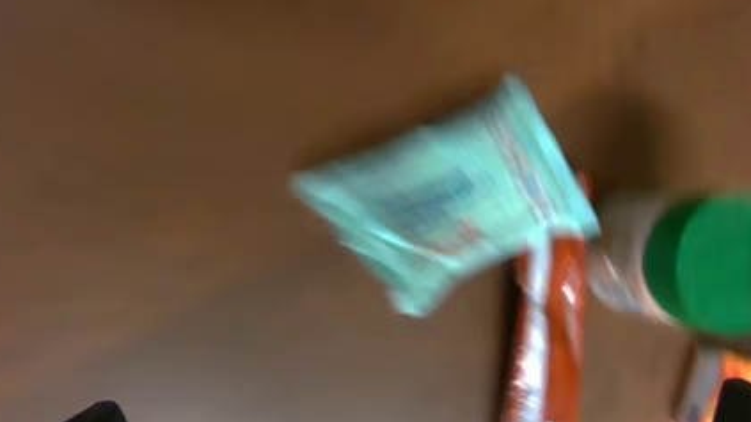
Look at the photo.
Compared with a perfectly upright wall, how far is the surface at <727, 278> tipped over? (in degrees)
89 degrees
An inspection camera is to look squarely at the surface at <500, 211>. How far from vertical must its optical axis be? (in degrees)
3 degrees
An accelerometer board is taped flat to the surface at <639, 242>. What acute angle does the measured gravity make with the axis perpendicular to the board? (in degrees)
88 degrees
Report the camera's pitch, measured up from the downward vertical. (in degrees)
12 degrees
